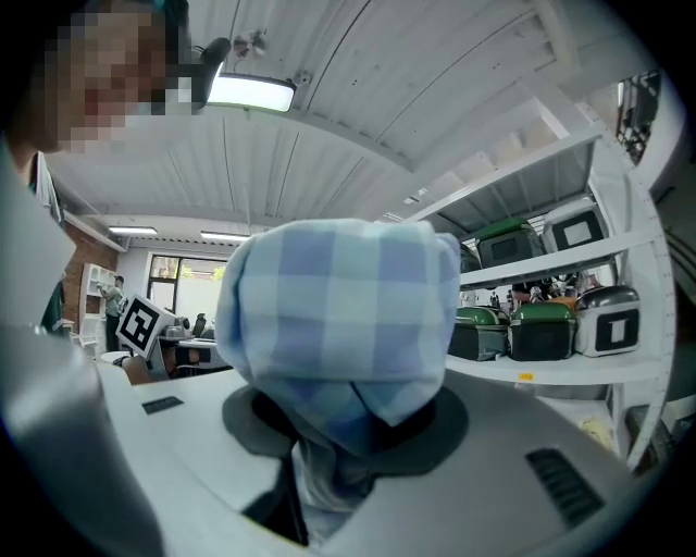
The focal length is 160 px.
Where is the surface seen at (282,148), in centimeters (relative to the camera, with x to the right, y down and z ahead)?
(-68.5, -129.6, 136.9)

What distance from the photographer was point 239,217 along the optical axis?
7.804ft

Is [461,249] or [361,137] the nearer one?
[461,249]

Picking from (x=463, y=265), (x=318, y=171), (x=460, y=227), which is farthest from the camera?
(x=318, y=171)

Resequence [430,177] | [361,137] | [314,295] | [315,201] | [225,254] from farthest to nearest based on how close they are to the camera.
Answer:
[225,254] > [315,201] > [430,177] > [361,137] > [314,295]

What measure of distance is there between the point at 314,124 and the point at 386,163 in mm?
769

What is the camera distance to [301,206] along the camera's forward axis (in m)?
2.420

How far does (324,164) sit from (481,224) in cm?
166.6

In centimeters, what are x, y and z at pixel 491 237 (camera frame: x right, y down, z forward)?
(67.7, -17.8, 63.0)

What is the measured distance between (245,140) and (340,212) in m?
1.750

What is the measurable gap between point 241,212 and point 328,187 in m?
1.583

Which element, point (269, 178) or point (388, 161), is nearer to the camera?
point (388, 161)

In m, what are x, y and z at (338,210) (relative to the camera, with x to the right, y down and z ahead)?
(-0.171, -1.063, 2.598)

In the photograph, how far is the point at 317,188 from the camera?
6.751 ft

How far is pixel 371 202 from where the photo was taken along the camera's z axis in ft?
7.500

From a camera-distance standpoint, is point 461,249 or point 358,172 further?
point 358,172

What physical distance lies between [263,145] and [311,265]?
1981mm

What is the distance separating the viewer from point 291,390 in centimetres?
6.0

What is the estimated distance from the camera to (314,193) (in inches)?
84.22

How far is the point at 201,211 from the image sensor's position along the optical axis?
205.6 cm

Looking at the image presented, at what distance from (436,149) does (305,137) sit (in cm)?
129.2

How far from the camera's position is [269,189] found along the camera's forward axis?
6.477 ft

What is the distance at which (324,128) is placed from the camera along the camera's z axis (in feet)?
3.511
